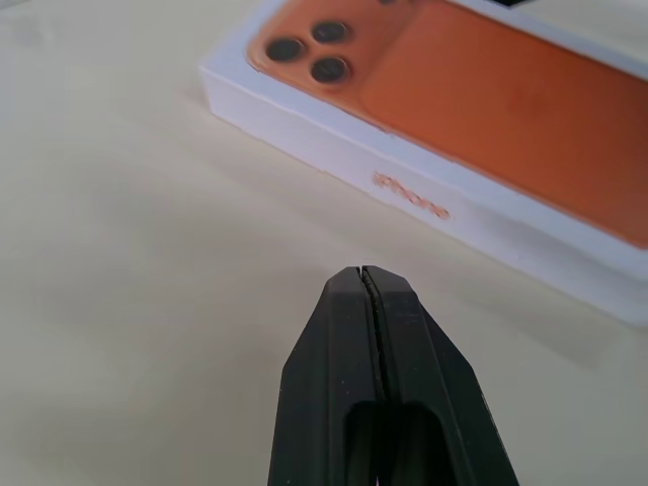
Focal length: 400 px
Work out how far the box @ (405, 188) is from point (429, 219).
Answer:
0.014 m
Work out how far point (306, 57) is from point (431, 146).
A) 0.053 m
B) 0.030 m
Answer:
A
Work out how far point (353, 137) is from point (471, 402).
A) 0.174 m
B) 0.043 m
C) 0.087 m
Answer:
C
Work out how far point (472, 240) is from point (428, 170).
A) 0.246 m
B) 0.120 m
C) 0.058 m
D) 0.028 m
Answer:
D
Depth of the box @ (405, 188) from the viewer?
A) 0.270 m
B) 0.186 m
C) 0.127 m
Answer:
C
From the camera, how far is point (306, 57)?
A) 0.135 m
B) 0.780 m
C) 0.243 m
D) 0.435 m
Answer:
A
